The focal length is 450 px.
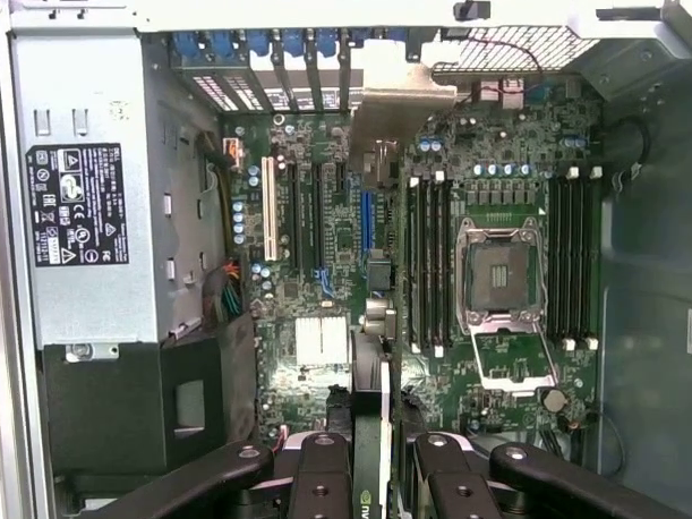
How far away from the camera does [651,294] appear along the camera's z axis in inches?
12.84

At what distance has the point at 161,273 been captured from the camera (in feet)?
0.830

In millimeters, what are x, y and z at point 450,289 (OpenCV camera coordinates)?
(91, 26, 389)

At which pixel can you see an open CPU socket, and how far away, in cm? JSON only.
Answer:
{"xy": [498, 274], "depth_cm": 38.9}

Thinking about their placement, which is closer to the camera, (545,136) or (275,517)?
(275,517)

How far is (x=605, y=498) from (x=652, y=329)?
0.996ft

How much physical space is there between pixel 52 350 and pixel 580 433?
43.1 centimetres

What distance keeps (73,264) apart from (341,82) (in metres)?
0.203

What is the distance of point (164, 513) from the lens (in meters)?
0.077

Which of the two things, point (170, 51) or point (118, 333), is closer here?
point (118, 333)

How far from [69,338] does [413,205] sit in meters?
0.267

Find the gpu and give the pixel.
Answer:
(373, 365)

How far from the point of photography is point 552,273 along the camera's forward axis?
1.275 ft

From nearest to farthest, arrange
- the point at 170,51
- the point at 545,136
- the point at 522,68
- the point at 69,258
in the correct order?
the point at 69,258 → the point at 170,51 → the point at 522,68 → the point at 545,136

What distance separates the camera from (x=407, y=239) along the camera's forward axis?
38.4cm

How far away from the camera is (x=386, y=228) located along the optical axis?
384mm

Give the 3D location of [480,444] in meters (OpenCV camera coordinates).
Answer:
(0.121, 0.166, 0.394)

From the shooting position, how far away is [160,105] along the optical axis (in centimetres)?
25.8

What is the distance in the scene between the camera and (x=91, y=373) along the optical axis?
0.244 m
